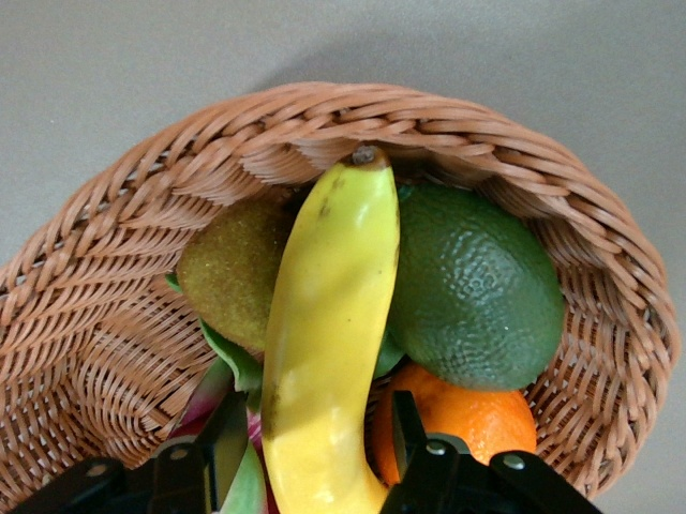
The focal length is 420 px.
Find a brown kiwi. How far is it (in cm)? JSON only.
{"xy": [232, 274], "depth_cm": 15.1}
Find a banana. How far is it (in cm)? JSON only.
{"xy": [327, 320], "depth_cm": 12.3}
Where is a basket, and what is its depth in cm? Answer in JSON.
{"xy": [107, 320], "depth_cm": 21.6}
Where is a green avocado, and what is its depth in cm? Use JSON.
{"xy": [476, 290], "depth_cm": 13.2}
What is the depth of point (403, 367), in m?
0.207
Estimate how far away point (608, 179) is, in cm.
18.8
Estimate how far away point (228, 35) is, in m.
0.170
